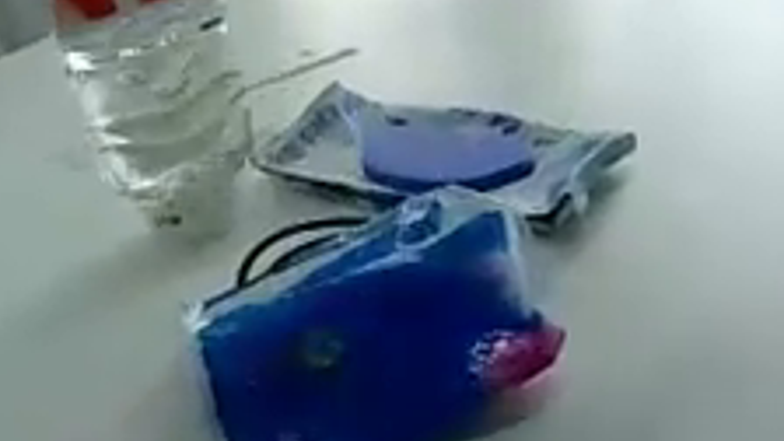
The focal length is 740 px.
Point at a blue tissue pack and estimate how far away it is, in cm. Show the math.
Position in the image: (372, 355)
Edges: (217, 414), (521, 281)
Apparent size = sqrt((521 - 217)**2 + (414 - 281)**2) = 332 px
Actual size ~ 12.7 cm
Depth = focal length * actual size / apparent size = 740 * 12.7 / 332 = 28.3 cm
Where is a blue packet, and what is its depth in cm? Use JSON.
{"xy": [372, 148], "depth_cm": 45.5}
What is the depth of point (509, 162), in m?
0.414
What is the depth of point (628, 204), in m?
0.378
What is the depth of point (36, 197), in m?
0.520
